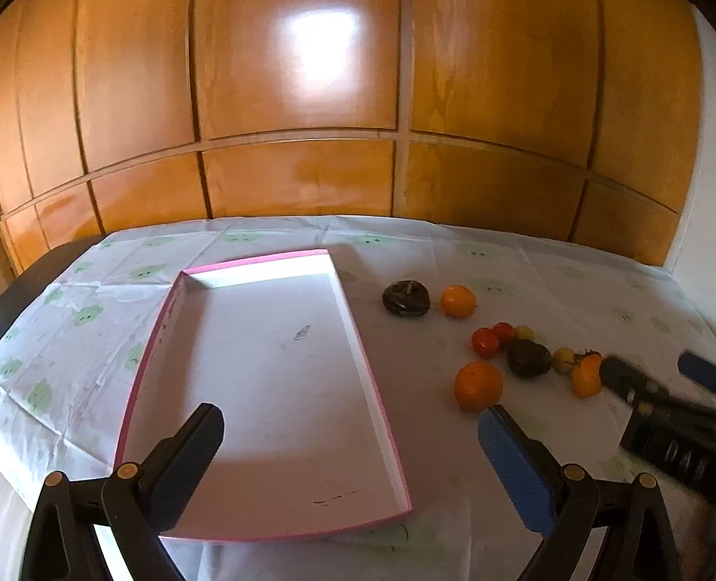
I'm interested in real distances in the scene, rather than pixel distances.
point x=553, y=272 to point x=330, y=208 straight line	40.4 cm.
proximity winner point x=500, y=402 vs point x=330, y=208	Point x=500, y=402.
lens-to-point x=553, y=272 distance	41.4 cm.
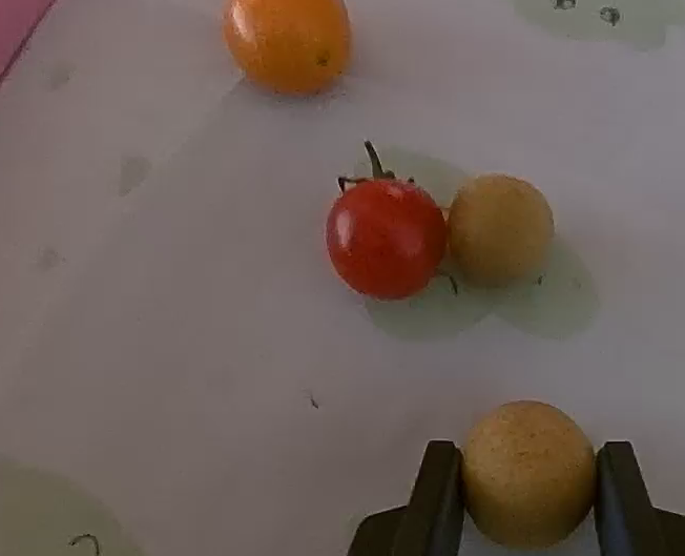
point x=415, y=54 to point x=44, y=414 straight line	13.9 cm.
proximity winner point x=106, y=158 vs point x=44, y=414	Point x=44, y=414.
lens-to-point x=449, y=256 distance	14.5 cm.
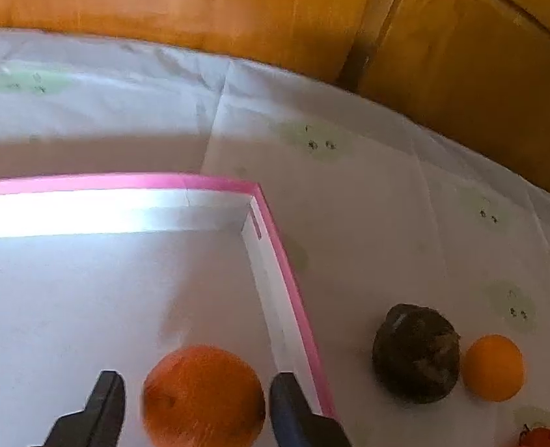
point x=372, y=36 to point x=319, y=272 straight line	24.7 cm.
proximity winner point x=318, y=77 vs point x=162, y=224	Point x=162, y=224.
lens-to-point x=319, y=272 distance	19.9 cm.
